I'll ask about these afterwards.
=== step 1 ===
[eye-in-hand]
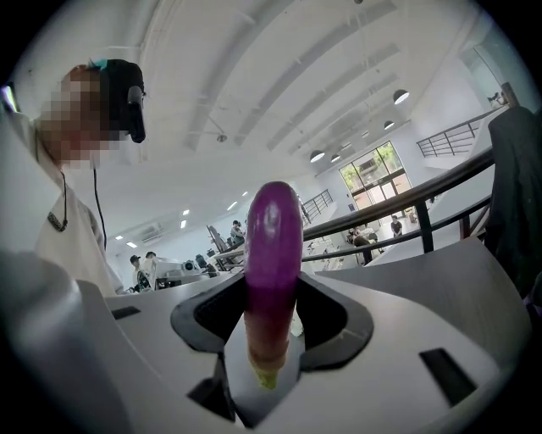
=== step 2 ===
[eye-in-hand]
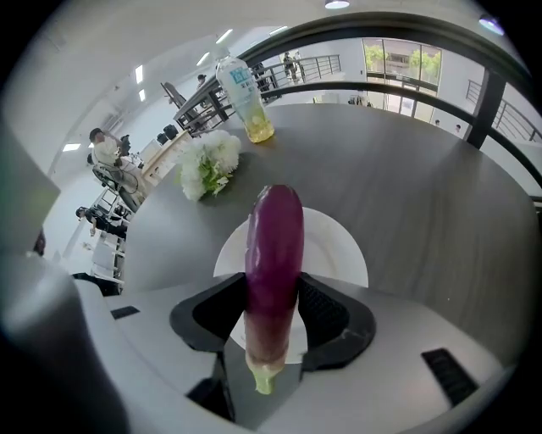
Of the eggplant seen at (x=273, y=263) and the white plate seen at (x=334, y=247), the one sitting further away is the white plate.
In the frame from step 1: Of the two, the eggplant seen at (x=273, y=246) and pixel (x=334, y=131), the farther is pixel (x=334, y=131).
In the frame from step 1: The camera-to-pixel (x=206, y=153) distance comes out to 3.02 meters.
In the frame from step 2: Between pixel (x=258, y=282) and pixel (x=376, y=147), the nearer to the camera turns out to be pixel (x=258, y=282).
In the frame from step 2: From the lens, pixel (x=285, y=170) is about 0.20 meters away.
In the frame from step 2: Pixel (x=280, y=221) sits 0.09 meters from the camera.
